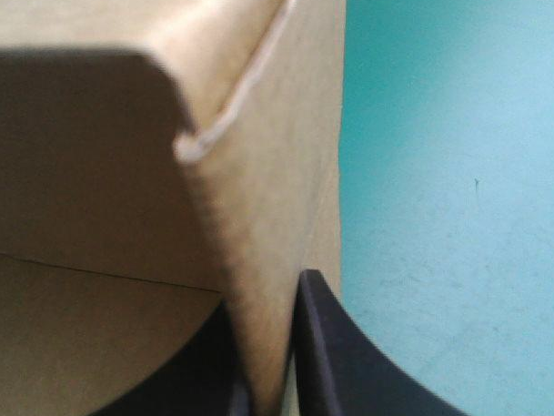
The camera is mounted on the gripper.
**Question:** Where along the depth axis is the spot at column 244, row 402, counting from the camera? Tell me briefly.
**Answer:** Estimated at 6.7 cm.

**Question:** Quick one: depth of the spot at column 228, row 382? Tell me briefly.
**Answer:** That's 7.1 cm.

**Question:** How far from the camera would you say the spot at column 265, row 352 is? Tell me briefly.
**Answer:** Roughly 8.4 cm from the viewpoint.

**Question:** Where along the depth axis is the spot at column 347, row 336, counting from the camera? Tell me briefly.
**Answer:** Approximately 8.7 cm.

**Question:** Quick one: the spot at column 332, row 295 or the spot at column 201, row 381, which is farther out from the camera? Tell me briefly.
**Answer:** Looks like the spot at column 332, row 295.

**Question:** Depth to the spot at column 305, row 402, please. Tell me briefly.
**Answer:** Its depth is about 9.5 cm.

